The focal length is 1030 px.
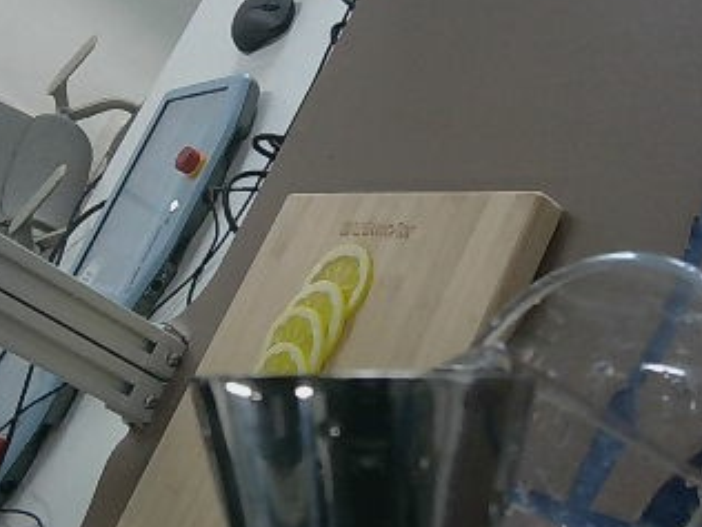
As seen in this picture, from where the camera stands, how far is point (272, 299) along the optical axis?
63.7cm

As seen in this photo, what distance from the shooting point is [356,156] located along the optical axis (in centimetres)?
68.8

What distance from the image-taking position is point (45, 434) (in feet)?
3.552

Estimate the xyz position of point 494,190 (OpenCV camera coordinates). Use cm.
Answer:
(7.6, -3.9, 55.8)

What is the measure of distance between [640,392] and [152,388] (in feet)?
1.788

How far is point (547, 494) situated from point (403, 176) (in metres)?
0.452

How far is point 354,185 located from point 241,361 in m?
0.137

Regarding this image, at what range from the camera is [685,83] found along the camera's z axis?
1.611 ft

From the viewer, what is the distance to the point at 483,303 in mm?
490

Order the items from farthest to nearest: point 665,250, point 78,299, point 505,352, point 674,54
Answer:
point 78,299 > point 674,54 > point 665,250 > point 505,352

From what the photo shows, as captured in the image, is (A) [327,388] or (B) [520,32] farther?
(B) [520,32]

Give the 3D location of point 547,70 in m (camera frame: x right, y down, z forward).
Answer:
(0.108, -0.107, 0.578)

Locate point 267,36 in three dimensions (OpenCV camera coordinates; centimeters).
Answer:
(-9.8, -26.6, 120.3)

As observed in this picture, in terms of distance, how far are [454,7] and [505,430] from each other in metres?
0.609

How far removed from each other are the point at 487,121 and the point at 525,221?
11.5cm

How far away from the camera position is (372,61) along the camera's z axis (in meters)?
0.742

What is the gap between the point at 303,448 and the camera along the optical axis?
0.107 meters

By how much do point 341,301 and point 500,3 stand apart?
0.225 m

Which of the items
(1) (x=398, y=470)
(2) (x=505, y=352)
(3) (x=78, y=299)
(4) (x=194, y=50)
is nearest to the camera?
(1) (x=398, y=470)

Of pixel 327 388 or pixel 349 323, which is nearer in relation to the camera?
pixel 327 388

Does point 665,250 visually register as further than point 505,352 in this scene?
Yes

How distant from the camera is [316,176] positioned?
713 mm

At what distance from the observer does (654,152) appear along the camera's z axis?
0.483m
